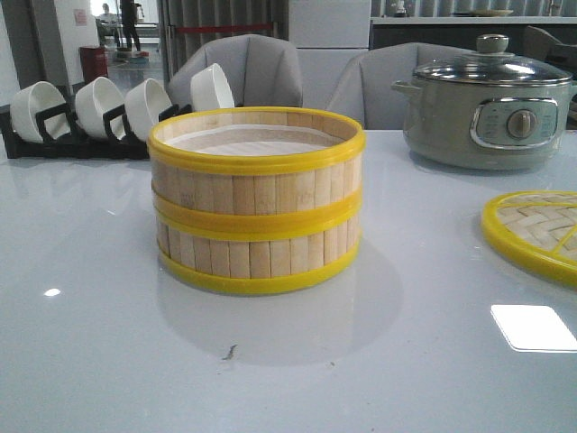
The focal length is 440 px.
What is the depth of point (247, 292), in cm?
39.9
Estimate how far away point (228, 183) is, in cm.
36.5
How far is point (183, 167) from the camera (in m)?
0.373
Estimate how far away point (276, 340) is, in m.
0.352
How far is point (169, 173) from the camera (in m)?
0.389
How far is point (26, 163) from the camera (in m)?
0.767
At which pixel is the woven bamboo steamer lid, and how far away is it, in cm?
(536, 228), 45.8 cm
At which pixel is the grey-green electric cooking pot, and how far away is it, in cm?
(460, 126), 65.9 cm
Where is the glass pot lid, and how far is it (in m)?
(491, 62), 0.699 m
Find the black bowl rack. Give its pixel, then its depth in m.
(59, 138), 0.840 m
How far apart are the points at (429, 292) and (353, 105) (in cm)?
72.9
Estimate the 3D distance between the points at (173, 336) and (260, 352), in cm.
7.3
